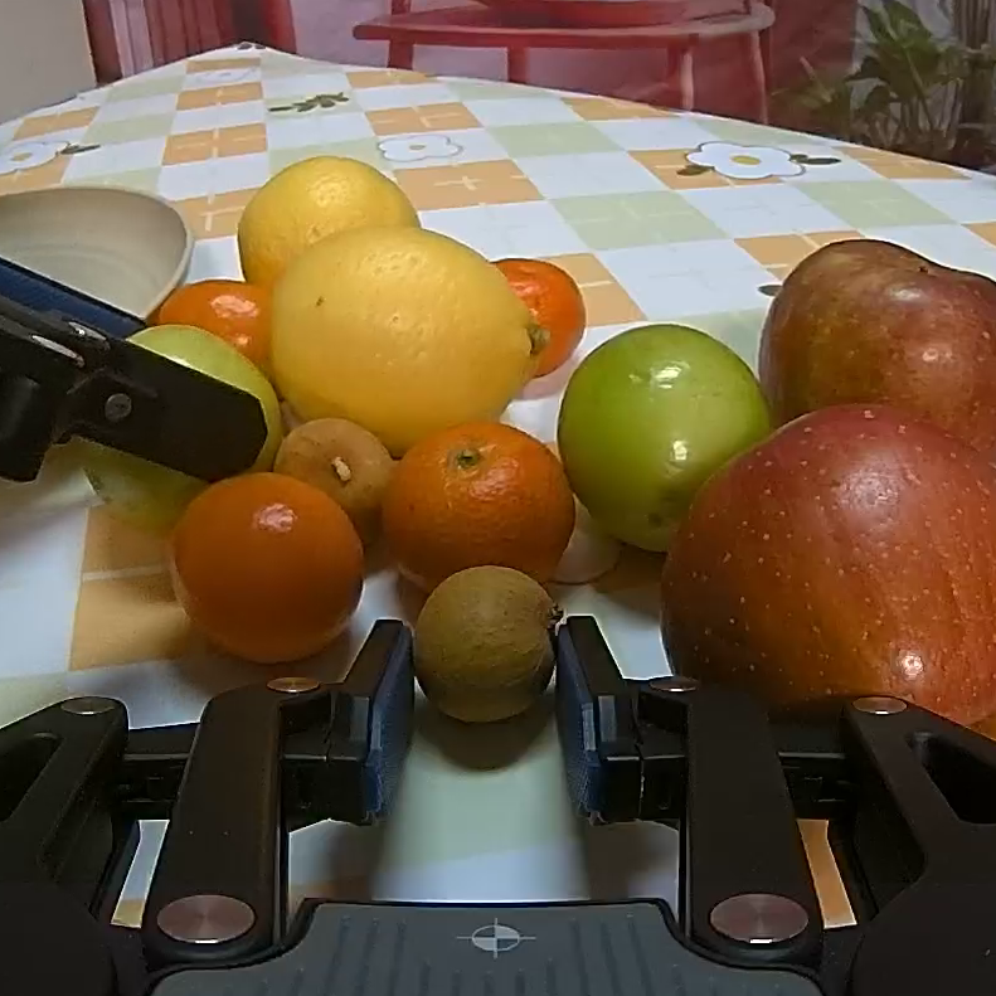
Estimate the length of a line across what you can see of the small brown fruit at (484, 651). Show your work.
True size ≈ 2.6 cm
Edges: (484, 567), (484, 724)
Apparent size = 724 - 567 = 157 px
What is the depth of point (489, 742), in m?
0.156
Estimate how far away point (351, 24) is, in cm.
90.1
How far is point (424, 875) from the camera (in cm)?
14.0
